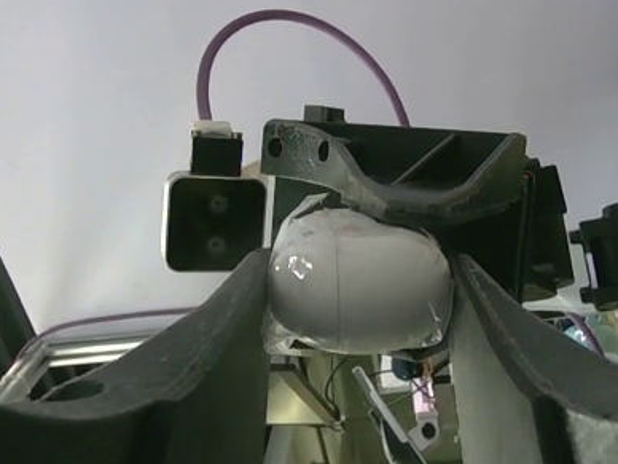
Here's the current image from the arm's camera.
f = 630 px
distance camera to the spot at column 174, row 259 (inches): 10.8
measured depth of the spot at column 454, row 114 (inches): 30.3
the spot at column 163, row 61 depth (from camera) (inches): 31.1
